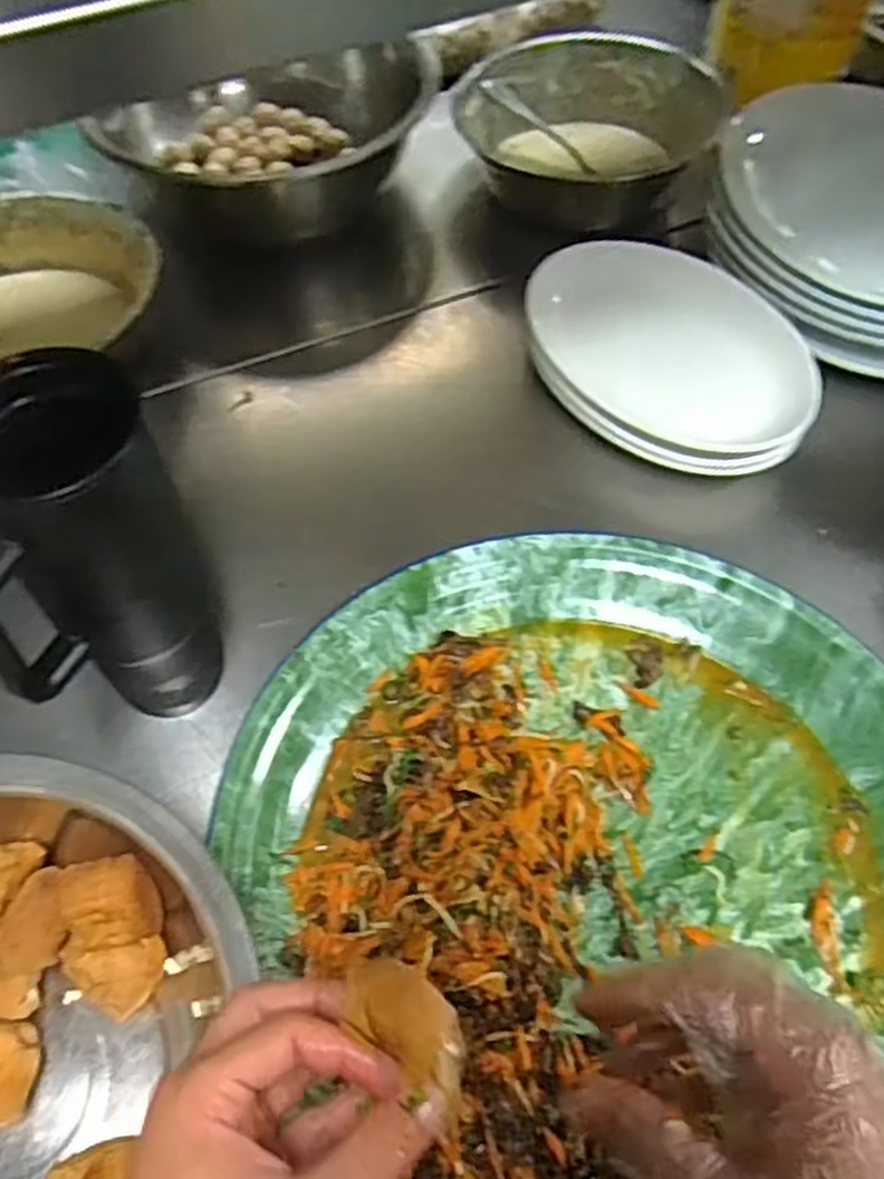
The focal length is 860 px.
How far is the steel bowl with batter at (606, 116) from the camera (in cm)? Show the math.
Opposite edges: (450, 114), (729, 114)
True span ~ 28.3 cm
Span in pixels = 729 - 450 = 279 px
Depth = focal length * true span / span in pixels = 860 * 28.3 / 279 = 87.2 cm
